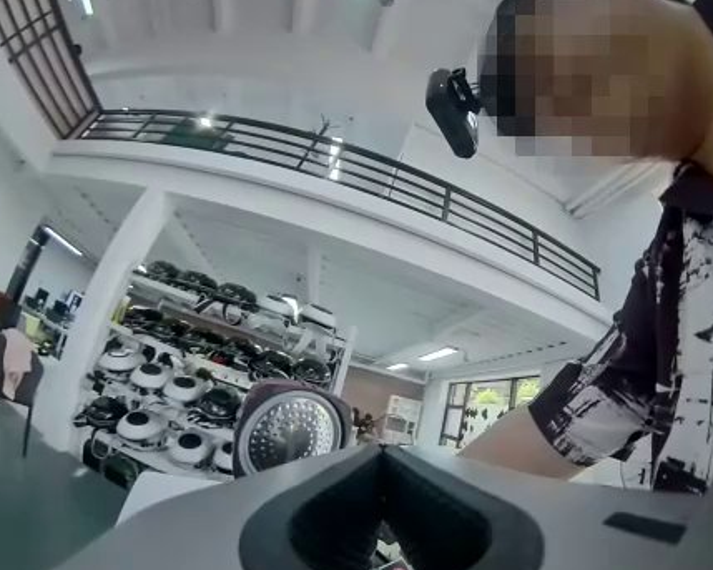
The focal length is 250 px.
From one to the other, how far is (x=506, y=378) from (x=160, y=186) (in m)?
5.894

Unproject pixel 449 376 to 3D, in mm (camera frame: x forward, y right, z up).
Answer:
(5922, 2412, -2340)

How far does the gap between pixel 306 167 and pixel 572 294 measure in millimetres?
3306

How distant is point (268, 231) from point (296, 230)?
331mm

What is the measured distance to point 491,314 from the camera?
2918 millimetres

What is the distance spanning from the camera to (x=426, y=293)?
9.874ft

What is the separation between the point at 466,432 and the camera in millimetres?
4731

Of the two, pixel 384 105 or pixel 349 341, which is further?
pixel 384 105

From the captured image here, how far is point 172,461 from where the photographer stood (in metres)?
1.322

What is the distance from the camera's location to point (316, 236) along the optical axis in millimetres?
2081

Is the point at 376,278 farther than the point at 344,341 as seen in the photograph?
Yes

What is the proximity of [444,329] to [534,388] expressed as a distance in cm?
208.7

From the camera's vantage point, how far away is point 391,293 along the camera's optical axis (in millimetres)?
3285

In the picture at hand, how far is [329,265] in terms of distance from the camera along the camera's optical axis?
3.078 m

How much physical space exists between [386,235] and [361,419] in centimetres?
575.8

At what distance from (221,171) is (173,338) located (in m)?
1.457

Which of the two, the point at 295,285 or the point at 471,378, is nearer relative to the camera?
the point at 295,285

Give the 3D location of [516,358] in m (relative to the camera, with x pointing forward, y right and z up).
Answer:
(3.902, 2.899, -1.268)

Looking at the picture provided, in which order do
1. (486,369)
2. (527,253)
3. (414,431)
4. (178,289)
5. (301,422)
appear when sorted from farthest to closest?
(414,431)
(486,369)
(527,253)
(178,289)
(301,422)

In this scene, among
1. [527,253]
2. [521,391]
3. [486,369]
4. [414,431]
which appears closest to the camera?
[527,253]

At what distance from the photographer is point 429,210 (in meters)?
2.634

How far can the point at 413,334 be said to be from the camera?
4.404 metres

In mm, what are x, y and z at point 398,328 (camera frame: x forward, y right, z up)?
(4337, 735, -759)
